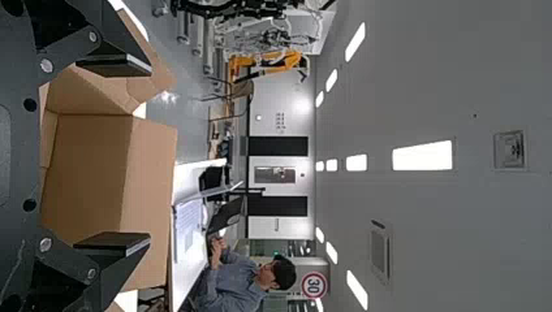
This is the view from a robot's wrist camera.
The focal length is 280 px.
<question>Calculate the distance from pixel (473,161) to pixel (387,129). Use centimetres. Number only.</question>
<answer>175</answer>
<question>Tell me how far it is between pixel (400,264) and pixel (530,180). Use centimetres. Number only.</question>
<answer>215</answer>
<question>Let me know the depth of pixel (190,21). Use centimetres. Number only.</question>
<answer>347</answer>
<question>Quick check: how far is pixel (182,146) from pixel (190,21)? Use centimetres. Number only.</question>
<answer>155</answer>
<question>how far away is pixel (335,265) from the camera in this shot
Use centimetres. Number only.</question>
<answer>686</answer>
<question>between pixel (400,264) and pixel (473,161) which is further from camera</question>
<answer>pixel (400,264)</answer>
